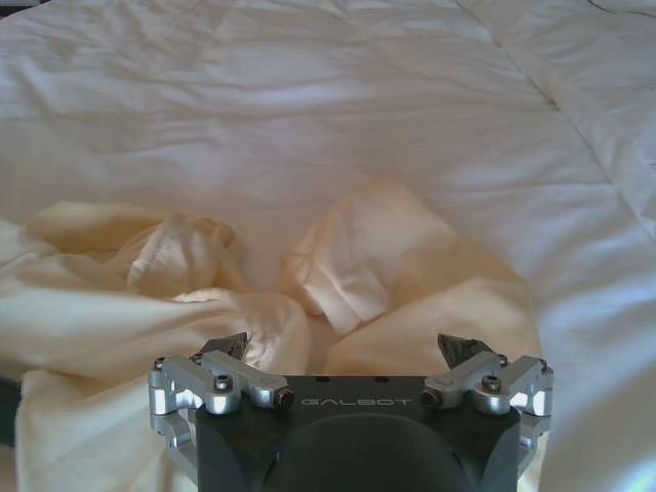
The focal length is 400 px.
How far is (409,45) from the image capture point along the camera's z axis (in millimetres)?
696

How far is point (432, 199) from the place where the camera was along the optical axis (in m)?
0.376

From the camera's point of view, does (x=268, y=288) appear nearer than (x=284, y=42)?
Yes

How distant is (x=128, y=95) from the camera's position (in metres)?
0.572

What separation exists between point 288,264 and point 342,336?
0.225ft

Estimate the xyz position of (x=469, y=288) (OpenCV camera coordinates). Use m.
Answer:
(0.097, 0.026, 0.264)

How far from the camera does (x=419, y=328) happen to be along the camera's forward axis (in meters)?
0.251

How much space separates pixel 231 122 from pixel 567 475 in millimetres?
484

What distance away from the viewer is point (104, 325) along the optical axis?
0.209 metres

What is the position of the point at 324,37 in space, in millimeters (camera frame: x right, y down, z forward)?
(2, -401, 757)

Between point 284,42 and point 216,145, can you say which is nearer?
point 216,145

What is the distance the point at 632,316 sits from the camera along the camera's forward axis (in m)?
0.279

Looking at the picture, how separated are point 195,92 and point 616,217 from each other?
1.787 feet

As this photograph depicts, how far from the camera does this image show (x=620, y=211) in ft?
1.168

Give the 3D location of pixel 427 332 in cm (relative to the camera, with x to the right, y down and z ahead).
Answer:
(6.5, 5.2, 24.8)

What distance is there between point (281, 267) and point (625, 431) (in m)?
0.243

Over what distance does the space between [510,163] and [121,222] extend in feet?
1.252

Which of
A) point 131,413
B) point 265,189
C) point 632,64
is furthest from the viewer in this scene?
point 632,64

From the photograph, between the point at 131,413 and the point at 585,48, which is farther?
the point at 585,48

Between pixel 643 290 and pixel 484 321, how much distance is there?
14.2cm

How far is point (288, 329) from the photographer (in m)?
0.231

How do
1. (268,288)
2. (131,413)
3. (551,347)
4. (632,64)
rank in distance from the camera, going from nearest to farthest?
(131,413) → (551,347) → (268,288) → (632,64)

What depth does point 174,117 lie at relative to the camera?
20.73 inches
